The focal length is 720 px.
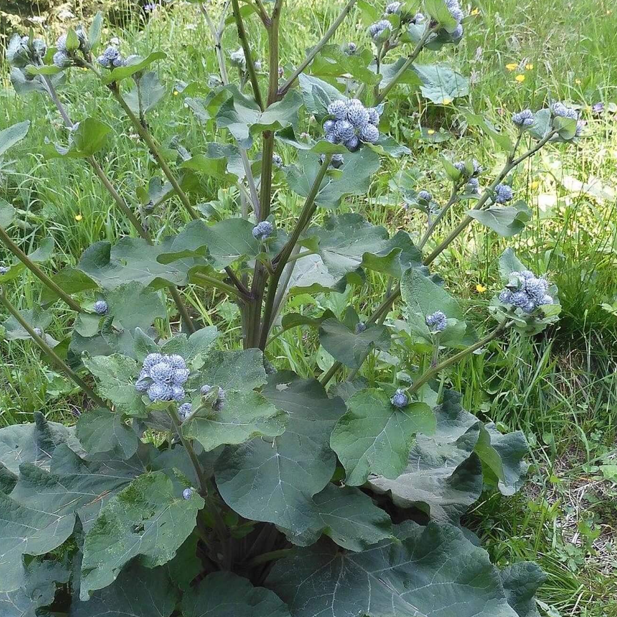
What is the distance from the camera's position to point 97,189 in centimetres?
364

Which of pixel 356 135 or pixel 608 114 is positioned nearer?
pixel 356 135

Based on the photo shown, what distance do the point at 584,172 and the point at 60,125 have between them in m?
2.46

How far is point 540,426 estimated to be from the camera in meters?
2.71

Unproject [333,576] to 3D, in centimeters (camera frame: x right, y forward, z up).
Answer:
(6, 171, -64)

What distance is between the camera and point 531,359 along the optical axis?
9.30 ft

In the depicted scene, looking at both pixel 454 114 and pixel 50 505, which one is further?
pixel 454 114

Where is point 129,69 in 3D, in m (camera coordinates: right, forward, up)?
(-0.39, 1.58, 0.52)

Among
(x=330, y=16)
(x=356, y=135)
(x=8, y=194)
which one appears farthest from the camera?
(x=330, y=16)

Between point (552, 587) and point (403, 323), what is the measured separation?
43.8 inches

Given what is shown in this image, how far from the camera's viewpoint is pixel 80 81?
4.83 meters

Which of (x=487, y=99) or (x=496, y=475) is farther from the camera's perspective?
(x=487, y=99)

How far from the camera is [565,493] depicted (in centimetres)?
255

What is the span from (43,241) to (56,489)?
61 centimetres

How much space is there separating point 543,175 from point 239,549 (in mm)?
2457

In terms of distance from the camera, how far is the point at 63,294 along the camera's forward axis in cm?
172

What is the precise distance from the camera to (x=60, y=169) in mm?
3768

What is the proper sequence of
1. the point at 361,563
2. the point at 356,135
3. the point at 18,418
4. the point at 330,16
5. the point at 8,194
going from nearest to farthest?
the point at 356,135
the point at 361,563
the point at 18,418
the point at 8,194
the point at 330,16

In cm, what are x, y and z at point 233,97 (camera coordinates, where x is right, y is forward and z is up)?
(-16, 158, 45)

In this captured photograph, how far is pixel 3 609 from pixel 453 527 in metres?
1.13

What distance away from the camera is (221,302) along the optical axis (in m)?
3.11

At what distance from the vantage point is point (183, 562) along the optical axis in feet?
5.45

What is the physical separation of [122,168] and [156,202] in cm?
195
